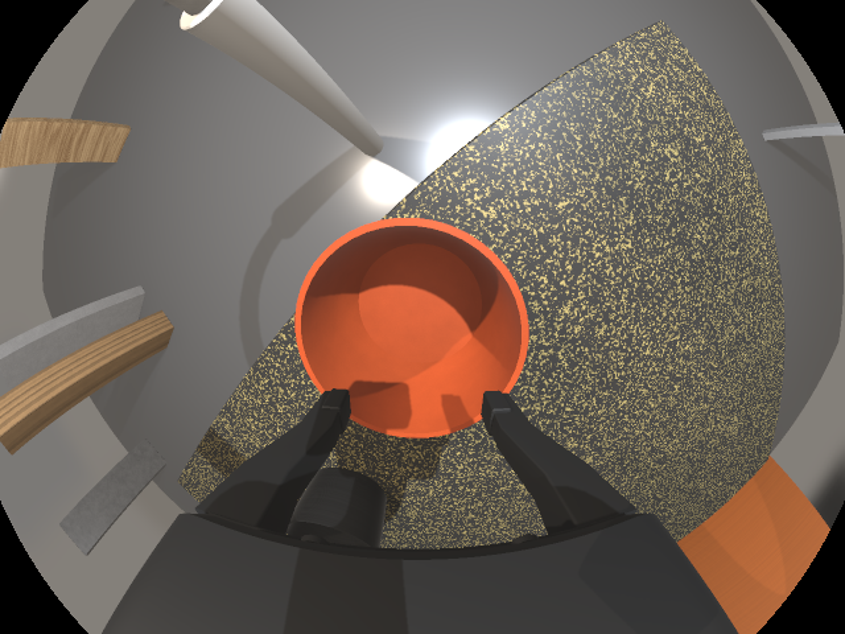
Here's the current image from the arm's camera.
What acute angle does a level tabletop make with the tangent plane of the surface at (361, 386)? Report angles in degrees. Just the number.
84
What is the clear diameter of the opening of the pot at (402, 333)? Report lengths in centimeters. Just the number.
12.4
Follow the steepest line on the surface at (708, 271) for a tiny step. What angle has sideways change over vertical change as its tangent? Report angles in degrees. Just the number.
90
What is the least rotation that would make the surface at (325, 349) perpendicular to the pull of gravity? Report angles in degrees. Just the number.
86
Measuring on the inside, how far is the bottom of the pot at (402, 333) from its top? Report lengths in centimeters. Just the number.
7.4
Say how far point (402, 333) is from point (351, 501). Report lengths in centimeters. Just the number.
19.6
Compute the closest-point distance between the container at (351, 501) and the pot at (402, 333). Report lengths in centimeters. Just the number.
15.1
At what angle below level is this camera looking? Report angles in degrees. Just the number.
71
